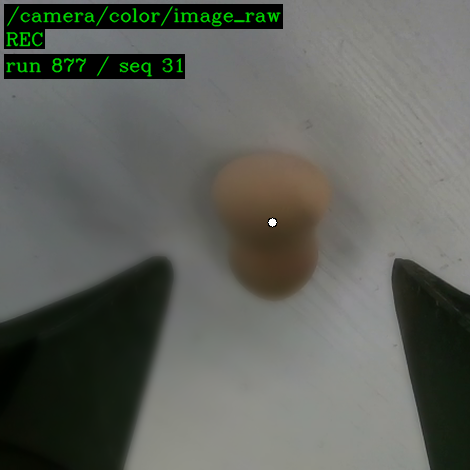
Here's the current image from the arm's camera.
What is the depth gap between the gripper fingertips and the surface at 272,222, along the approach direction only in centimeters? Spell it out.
One centimetre

